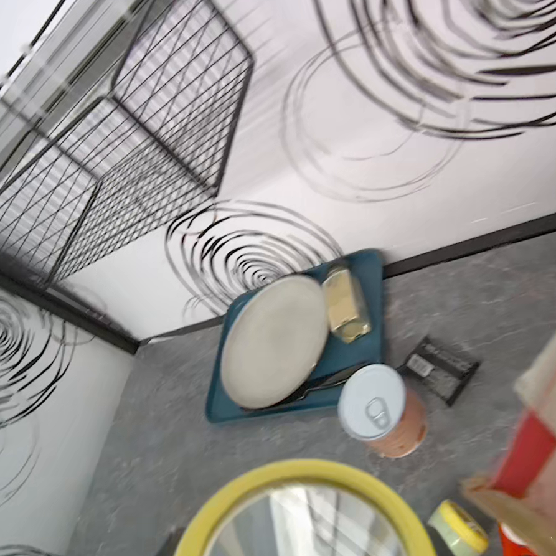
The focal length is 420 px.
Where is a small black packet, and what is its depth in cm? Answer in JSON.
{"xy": [442, 368], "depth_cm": 45.0}
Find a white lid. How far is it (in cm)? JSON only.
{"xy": [372, 401], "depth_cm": 42.8}
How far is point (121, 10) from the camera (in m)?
0.34
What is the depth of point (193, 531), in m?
0.08
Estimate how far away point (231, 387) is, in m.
0.62
